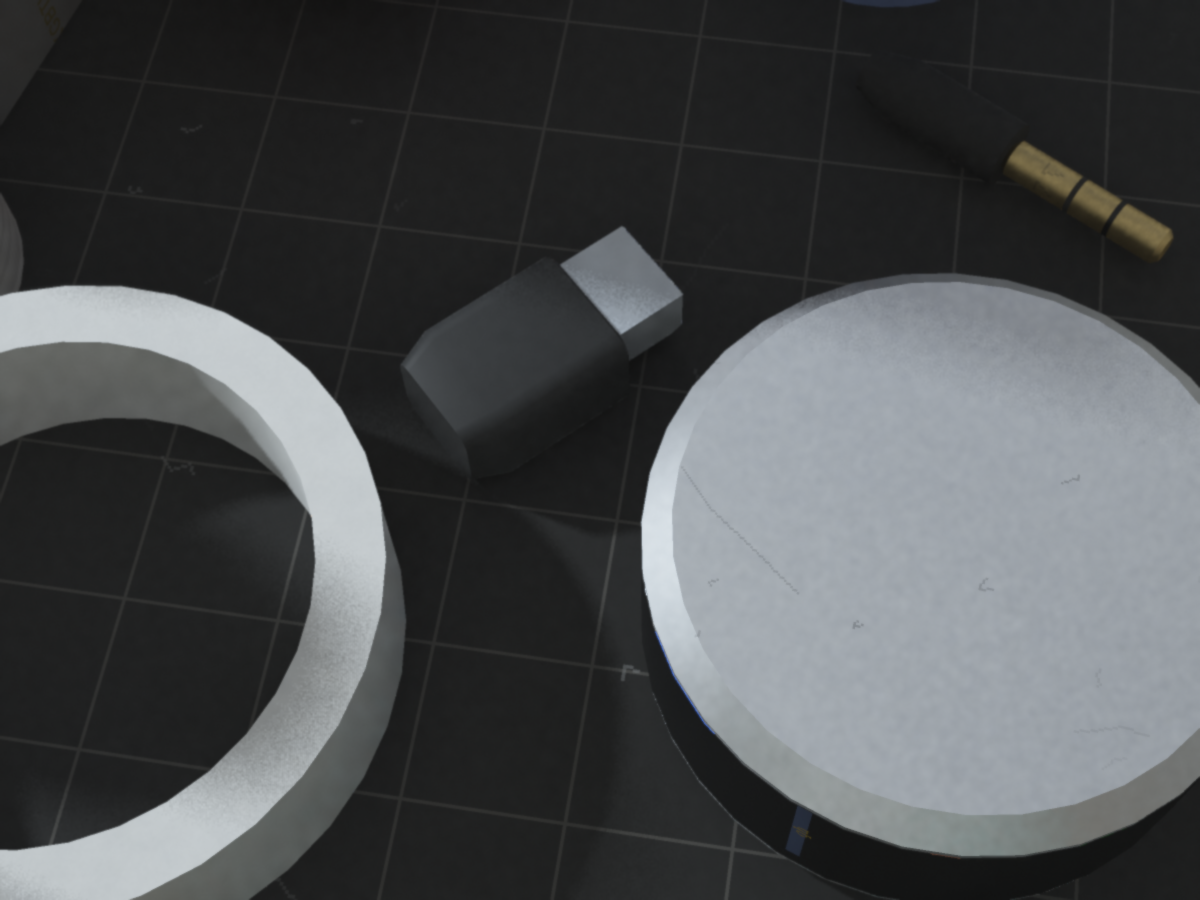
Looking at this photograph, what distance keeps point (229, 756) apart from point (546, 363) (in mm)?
75

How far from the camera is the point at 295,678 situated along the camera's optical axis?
0.792 feet

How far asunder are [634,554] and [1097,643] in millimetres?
74

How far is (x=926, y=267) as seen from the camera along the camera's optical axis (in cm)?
29.7

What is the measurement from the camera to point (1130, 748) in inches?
8.79

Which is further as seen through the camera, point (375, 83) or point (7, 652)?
point (375, 83)

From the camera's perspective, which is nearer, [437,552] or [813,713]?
[813,713]

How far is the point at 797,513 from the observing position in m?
0.24

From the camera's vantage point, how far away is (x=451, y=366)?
271 millimetres

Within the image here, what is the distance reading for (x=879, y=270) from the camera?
0.30 m

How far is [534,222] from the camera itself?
0.994ft

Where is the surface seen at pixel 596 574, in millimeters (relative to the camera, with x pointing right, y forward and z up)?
(-1, 273, -19)

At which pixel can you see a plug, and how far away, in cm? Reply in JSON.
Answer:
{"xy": [539, 354], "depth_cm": 27.1}

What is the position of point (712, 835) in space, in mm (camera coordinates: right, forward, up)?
(16, 255, -55)

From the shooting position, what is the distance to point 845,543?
237mm

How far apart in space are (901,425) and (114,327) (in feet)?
0.38

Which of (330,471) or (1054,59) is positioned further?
(1054,59)
